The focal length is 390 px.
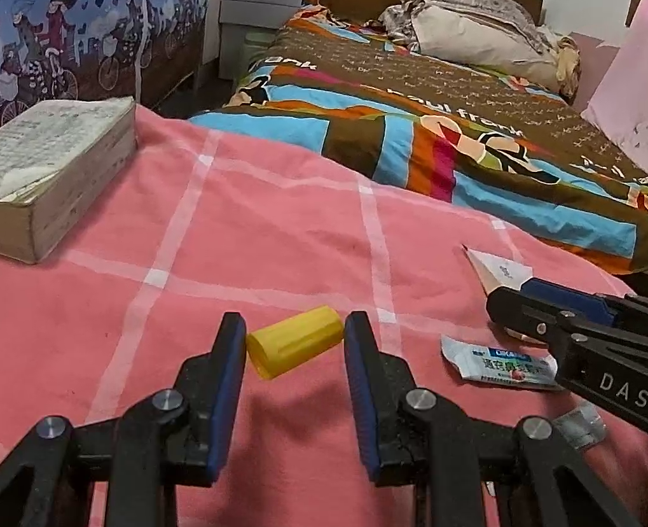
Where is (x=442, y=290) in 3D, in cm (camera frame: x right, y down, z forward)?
(6.1, 1.4, 19.6)

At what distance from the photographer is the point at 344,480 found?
11.7 centimetres

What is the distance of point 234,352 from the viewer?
9.6cm

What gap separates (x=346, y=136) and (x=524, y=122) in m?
0.840

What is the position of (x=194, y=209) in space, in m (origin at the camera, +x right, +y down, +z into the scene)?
(-0.070, -0.029, 0.201)

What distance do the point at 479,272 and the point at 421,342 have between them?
0.067 meters

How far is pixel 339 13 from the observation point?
192.5cm

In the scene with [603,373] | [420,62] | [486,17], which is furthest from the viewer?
[486,17]

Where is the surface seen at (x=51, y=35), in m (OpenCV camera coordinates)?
(-0.535, -0.443, 0.537)

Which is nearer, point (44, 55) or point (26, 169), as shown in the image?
point (26, 169)

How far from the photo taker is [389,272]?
0.646 ft

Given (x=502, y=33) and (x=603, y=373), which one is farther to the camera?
(x=502, y=33)

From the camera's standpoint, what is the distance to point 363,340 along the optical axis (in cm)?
10.4

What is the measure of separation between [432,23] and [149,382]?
6.268 feet

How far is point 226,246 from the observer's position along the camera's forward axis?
188 mm

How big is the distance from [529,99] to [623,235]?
41.63 inches

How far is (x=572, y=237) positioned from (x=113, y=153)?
62.9 cm

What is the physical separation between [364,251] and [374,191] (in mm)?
62

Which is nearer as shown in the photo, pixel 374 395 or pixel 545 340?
pixel 374 395

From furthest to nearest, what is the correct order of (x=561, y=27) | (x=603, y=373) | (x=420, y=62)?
(x=561, y=27) → (x=420, y=62) → (x=603, y=373)

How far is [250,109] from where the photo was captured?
52.2 centimetres

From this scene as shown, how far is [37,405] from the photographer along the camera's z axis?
0.107m

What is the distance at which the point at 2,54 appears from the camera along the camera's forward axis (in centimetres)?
42.8
